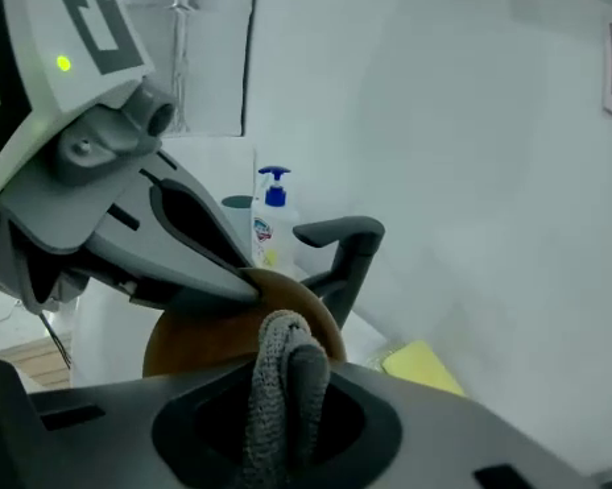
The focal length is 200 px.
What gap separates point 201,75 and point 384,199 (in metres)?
0.530

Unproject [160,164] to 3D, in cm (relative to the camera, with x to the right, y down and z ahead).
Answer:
(-8.2, -4.7, 9.2)

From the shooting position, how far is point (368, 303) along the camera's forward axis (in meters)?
0.325

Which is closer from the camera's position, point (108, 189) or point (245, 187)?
point (108, 189)

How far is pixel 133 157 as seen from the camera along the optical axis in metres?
0.071

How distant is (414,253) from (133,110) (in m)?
0.299

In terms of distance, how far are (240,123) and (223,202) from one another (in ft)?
1.009

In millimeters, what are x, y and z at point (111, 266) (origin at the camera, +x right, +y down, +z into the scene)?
(-79, 9, 59)

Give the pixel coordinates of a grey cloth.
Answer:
(285, 397)

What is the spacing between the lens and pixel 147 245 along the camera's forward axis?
0.204 ft

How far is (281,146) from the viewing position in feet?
1.364

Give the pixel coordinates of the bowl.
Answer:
[199,338]

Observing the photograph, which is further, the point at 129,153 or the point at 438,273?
the point at 438,273

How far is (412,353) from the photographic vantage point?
215 millimetres

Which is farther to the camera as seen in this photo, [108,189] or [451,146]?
[451,146]

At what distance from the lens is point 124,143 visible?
2.27 inches

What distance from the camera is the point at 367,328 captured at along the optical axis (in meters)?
0.293

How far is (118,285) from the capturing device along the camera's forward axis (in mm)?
65

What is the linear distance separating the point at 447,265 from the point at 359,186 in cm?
16.6
